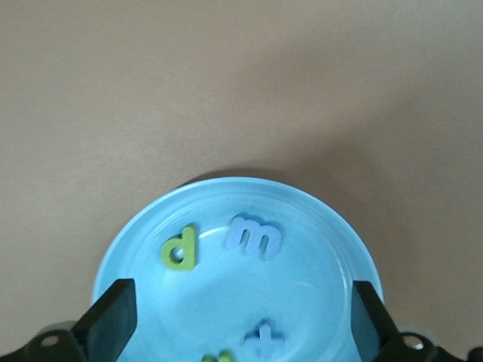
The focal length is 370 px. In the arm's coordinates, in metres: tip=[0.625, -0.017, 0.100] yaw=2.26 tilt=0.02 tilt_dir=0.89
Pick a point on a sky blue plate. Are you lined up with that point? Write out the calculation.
Sky blue plate: pixel (199, 312)
Going straight down, the gripper lands at: (251, 234)
Gap right in the picture ≈ -0.040 m
Gap up in the picture ≈ -0.060 m
Picture right, in the arm's axes = (cos(yaw), sin(yaw)) = (cos(2.26), sin(2.26)) = (-0.636, 0.772)
Picture up, in the arm's axes = (-sin(yaw), cos(yaw)) = (-0.772, -0.636)
Move = gap right × picture right + gap up × picture up = -0.040 × (-0.636, 0.772) + (-0.060) × (-0.772, -0.636) = (0.072, 0.007) m
Goal = tip + move = (0.625, -0.017) + (0.072, 0.007) = (0.697, -0.010) m
Distance to move = √(0.072² + 0.007²) = 0.072 m
Lined up (within 0.02 m)? 0.072 ≥ 0.02, so no
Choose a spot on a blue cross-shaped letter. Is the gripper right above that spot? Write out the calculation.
Blue cross-shaped letter: pixel (265, 343)
Going straight down, the gripper lands at: (251, 234)
Gap right in the picture ≈ 0.008 m
Gap up in the picture ≈ -0.084 m
Picture right, in the arm's axes = (cos(yaw), sin(yaw)) = (cos(2.26), sin(2.26)) = (-0.636, 0.772)
Picture up, in the arm's axes = (-sin(yaw), cos(yaw)) = (-0.772, -0.636)
Move = gap right × picture right + gap up × picture up = 0.008 × (-0.636, 0.772) + (-0.084) × (-0.772, -0.636) = (0.060, 0.060) m
Goal = tip + move = (0.625, -0.017) + (0.060, 0.060) = (0.685, 0.043) m
Distance to move = √(0.060² + 0.060²) = 0.085 m
Lined up (within 0.02 m)? 0.085 ≥ 0.02, so no
